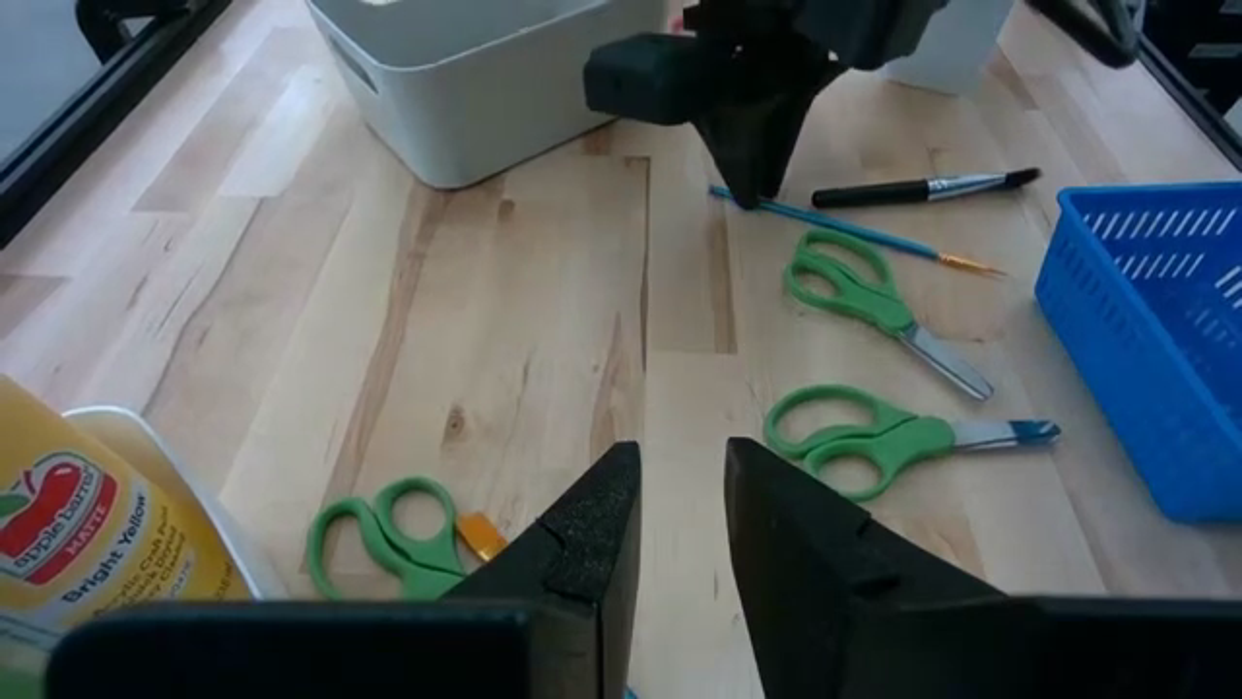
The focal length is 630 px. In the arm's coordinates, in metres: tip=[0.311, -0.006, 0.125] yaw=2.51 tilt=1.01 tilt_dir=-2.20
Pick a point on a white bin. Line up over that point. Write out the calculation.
White bin: at (458, 66)
Where the gripper would land: (659, 653)
Gap right in the picture ≈ -0.097 m
Gap up in the picture ≈ 0.254 m
Picture right, in the arm's axes = (cos(yaw), sin(yaw)) = (cos(2.51), sin(2.51)) = (-0.807, 0.590)
Picture up, in the arm's axes = (-sin(yaw), cos(yaw)) = (-0.590, -0.807)
Move = gap right · picture right + gap up · picture up = -0.097 · (-0.807, 0.590) + 0.254 · (-0.590, -0.807) = (-0.072, -0.262) m
New position = tip + move = (0.311, -0.006) + (-0.072, -0.262) = (0.239, -0.268) m
Length of the move = √((-0.072)² + (-0.262)²) = 0.272 m
Lined up already (within 0.02 m)? 0.272 ≥ 0.02, so no
